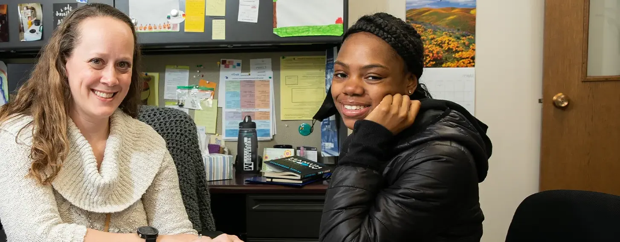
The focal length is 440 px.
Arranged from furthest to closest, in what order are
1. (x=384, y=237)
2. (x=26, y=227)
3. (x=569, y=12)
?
(x=569, y=12) > (x=26, y=227) > (x=384, y=237)

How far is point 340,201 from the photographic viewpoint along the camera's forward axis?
0.93 meters

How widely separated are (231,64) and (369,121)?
1.32m

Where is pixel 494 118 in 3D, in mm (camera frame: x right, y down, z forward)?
(912, -12, 2168)

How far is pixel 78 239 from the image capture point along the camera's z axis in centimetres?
105

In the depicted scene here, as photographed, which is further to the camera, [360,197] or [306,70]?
[306,70]

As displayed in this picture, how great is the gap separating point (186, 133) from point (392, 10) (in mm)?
1201

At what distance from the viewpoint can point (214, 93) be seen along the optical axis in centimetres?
216

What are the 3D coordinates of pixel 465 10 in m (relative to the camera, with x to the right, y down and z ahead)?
(0.75, -0.54, 2.12)

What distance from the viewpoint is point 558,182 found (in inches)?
82.1

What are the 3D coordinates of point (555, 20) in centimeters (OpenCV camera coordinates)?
(113, -46, 202)

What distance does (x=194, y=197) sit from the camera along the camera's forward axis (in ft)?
4.81

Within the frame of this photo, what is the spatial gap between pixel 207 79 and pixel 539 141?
1.66 m

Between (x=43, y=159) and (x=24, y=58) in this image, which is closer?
(x=43, y=159)

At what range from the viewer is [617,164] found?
6.61 ft

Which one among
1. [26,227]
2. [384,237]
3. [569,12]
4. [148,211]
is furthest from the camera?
[569,12]

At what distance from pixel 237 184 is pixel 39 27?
106cm

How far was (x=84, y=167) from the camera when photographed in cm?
113

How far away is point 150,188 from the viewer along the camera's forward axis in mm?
1271

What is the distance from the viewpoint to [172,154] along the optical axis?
1.48m

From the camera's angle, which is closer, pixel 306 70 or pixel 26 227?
pixel 26 227

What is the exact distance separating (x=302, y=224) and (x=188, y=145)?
53 centimetres

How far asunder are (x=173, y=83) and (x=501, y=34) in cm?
162
